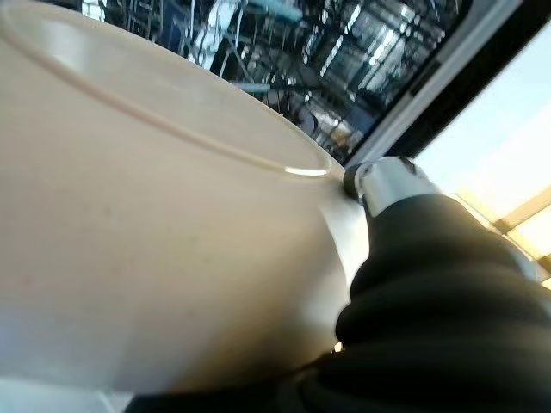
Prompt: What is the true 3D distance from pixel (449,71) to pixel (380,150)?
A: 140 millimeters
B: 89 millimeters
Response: B

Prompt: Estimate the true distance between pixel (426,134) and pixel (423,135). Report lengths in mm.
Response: 3 millimeters.

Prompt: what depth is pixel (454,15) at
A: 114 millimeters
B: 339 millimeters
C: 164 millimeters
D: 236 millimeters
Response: D

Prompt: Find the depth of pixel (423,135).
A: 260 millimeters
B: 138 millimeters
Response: A

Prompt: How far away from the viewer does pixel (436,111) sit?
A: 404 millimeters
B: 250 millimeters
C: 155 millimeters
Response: B

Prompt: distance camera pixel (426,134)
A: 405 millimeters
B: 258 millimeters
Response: B

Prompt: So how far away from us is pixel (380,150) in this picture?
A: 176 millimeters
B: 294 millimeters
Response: B

